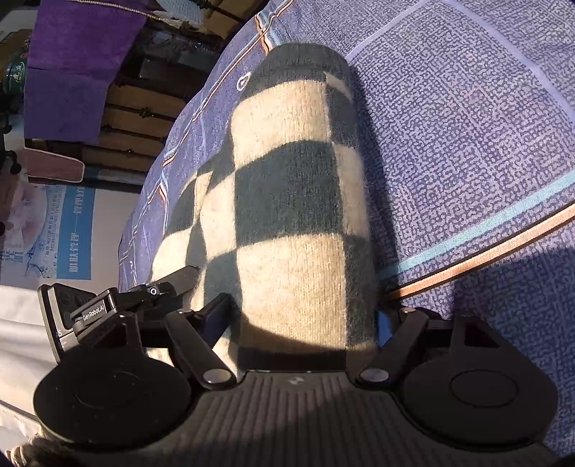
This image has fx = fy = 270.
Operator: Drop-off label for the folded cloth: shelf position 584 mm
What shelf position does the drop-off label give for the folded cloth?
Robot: The label gives a shelf position of 584 mm.
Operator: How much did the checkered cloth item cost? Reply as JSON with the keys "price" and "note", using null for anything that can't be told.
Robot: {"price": null, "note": "The price can't be told from the photo."}
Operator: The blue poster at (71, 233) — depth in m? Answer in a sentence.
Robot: The blue poster at (71, 233) is at a depth of 0.830 meters.
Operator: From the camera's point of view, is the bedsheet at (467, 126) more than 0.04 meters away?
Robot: Yes
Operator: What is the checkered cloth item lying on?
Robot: It is lying on a bluish-purple patterned fabric with stripes.
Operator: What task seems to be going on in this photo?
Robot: A gripper seems to be handling a soft cloth item, perhaps to fold or move it.
